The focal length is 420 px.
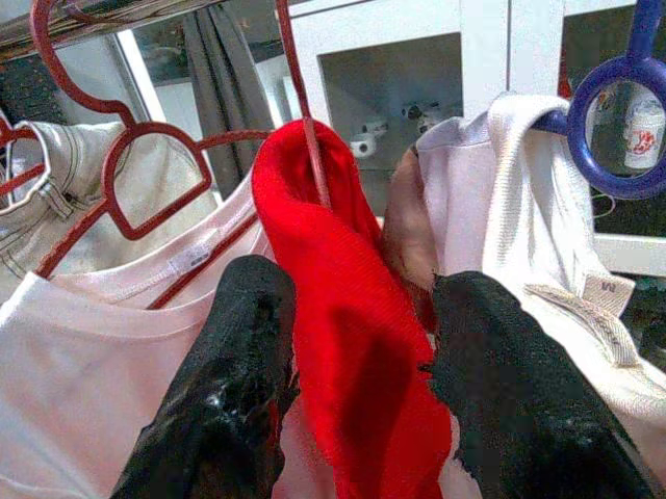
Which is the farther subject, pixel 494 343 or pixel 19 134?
pixel 19 134

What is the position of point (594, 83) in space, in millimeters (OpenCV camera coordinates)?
(88, -54, 140)

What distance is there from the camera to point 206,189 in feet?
1.022

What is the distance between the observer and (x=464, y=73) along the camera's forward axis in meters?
0.595

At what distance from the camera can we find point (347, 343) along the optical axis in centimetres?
18.7

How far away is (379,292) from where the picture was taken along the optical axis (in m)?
0.177

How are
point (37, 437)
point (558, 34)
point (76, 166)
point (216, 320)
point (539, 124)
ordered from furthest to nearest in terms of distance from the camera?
point (558, 34)
point (76, 166)
point (37, 437)
point (539, 124)
point (216, 320)

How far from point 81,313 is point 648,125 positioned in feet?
2.302

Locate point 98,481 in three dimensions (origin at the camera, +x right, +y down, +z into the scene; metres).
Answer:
(-0.145, 0.148, 0.261)

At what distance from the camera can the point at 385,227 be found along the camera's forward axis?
0.309 meters

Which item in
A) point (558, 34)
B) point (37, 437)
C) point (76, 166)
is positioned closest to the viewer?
point (37, 437)

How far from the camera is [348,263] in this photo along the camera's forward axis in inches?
6.88

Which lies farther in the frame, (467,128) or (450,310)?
(467,128)

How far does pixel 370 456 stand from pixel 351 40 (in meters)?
0.605

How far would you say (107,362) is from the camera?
0.265m

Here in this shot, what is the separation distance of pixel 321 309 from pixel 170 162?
281 millimetres

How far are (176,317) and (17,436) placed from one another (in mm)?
105

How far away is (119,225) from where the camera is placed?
0.866 feet

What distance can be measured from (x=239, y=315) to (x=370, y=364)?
0.422 ft

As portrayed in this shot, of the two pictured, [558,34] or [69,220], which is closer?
[69,220]

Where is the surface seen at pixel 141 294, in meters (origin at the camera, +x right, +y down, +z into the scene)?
(-0.129, 0.034, 0.285)

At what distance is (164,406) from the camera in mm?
61

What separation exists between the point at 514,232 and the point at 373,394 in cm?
9.5
